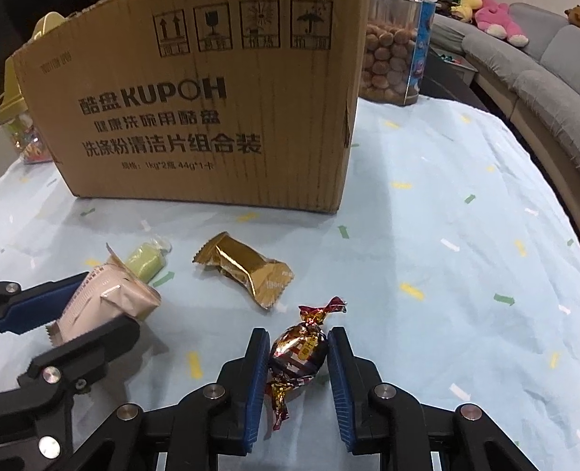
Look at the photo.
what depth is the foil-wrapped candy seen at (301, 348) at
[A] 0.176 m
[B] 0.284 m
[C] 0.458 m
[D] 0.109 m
[D]
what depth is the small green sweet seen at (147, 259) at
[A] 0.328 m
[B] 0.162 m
[B]
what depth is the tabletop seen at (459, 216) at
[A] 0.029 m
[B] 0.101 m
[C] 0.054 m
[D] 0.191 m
[D]
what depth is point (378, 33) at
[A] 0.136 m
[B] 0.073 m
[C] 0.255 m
[C]
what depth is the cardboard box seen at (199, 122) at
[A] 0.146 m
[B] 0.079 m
[A]
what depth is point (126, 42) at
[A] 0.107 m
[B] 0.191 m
[A]
